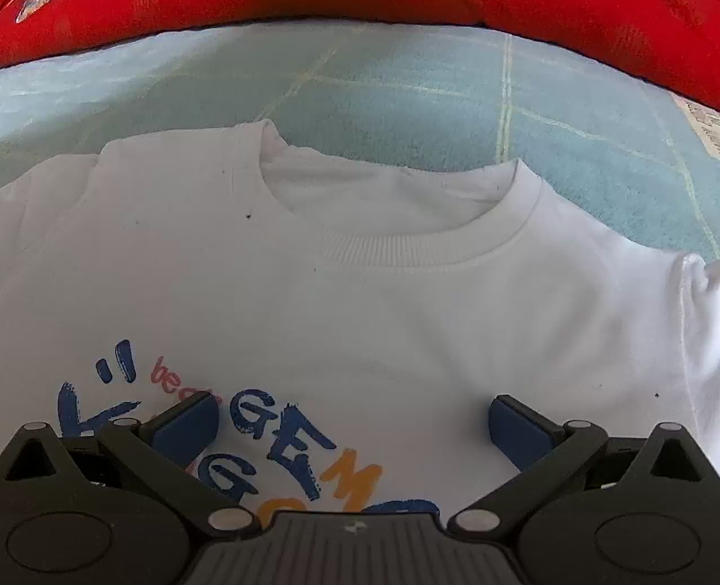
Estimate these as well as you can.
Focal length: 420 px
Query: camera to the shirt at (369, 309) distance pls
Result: Around 0.150 m.
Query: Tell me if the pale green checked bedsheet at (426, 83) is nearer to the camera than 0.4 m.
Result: Yes
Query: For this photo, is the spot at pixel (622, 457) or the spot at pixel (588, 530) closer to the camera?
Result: The spot at pixel (588, 530) is closer.
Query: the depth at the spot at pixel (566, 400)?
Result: 0.128 m or so.
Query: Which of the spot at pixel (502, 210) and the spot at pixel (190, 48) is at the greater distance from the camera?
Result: Looks like the spot at pixel (190, 48).
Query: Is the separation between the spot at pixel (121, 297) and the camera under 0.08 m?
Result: No
